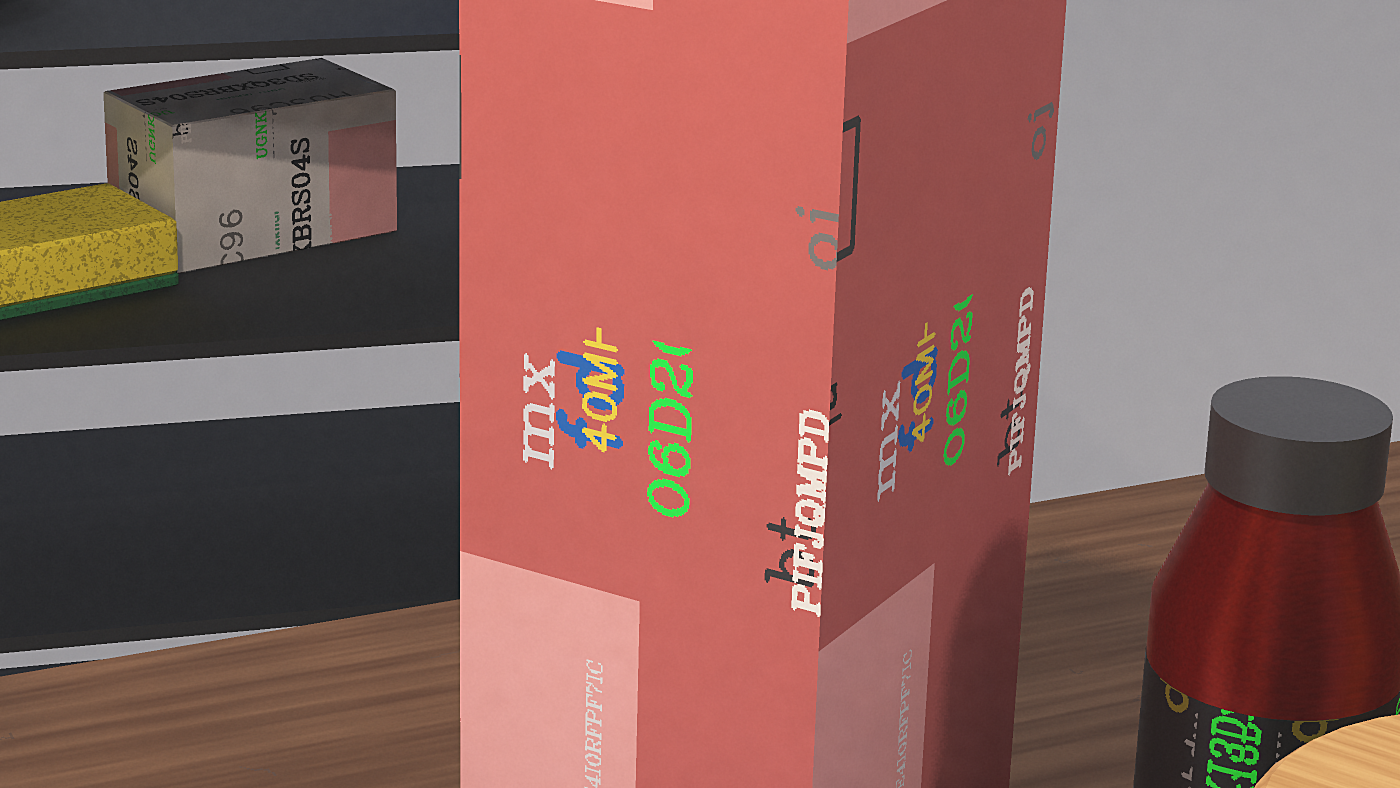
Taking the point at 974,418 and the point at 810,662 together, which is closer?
the point at 810,662

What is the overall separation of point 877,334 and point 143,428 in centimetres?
119.2

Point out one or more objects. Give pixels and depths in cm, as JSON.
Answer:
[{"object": "bottle", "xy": [1273, 589], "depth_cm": 49.7}]

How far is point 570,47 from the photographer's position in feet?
1.528

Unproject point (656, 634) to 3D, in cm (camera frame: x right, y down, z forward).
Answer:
(-0.7, 3.9, 49.2)

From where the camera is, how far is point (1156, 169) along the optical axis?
3575mm

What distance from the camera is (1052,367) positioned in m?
2.940

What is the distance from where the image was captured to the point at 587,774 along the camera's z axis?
509 mm

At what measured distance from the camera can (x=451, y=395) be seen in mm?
2825

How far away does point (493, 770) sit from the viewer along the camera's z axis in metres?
0.519

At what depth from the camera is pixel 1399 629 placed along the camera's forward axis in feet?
1.656

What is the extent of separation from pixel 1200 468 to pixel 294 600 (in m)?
1.438

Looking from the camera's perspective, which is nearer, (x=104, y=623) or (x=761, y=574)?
(x=761, y=574)

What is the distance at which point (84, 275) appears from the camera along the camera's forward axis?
54.62 inches

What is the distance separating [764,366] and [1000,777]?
0.418 feet

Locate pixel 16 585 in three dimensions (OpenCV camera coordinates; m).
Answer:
(-0.324, 0.091, 1.428)

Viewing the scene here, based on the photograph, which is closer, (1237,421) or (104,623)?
(1237,421)

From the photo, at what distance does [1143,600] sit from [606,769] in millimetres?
234
